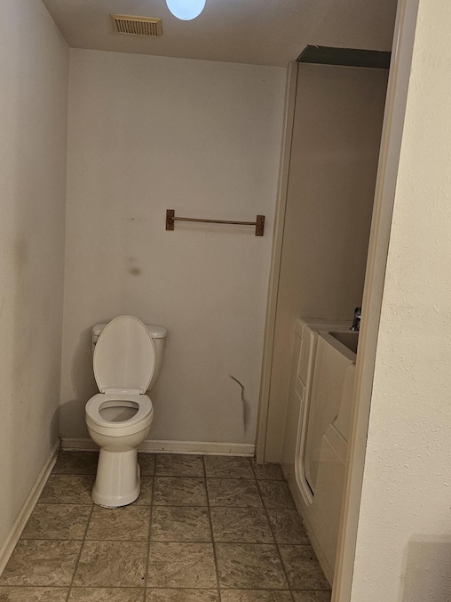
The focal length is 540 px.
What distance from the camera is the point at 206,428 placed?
314 centimetres

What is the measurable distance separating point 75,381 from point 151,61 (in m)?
1.79

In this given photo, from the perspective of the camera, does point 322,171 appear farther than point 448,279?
Yes

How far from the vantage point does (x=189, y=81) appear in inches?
111

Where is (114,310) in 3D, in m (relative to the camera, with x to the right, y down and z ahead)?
(-0.62, 0.05, 2.99)

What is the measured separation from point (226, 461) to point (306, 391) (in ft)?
2.61

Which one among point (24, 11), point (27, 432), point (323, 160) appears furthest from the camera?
point (323, 160)

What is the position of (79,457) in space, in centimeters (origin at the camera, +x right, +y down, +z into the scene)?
(-81, 87, 299)

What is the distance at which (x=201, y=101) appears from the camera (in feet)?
9.32

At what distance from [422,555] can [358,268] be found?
1606 millimetres

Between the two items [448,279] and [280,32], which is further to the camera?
[280,32]

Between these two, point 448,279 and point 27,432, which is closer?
point 448,279

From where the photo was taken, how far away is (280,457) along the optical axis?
3098 millimetres

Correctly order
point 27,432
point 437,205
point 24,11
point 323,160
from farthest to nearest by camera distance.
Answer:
point 323,160
point 27,432
point 24,11
point 437,205

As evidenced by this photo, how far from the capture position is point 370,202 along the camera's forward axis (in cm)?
290

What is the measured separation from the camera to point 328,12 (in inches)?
82.7

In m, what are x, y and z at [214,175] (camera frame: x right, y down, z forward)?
(-0.06, -0.68, 2.91)

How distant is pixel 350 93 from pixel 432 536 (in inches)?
83.0

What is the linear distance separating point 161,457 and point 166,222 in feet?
4.35

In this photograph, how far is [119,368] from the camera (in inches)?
111

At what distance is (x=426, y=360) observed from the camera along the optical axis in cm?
153

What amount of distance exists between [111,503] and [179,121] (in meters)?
1.96

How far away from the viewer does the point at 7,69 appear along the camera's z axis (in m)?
1.79
